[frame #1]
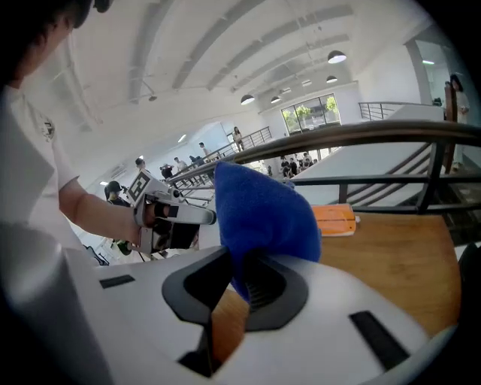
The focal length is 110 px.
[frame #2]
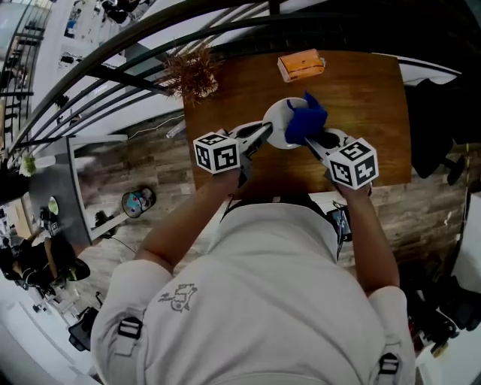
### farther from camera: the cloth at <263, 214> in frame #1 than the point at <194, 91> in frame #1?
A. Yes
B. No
B

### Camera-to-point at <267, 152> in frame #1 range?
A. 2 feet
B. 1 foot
A

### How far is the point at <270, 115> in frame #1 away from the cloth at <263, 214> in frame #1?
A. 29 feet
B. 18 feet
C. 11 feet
A

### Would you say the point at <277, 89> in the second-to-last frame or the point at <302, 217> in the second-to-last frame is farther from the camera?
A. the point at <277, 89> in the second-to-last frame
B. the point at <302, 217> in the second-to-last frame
A

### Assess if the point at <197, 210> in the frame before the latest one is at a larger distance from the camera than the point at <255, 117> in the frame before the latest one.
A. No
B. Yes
A

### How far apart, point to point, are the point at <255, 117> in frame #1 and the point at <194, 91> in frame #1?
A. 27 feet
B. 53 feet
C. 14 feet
C

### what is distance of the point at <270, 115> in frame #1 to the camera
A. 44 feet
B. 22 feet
B

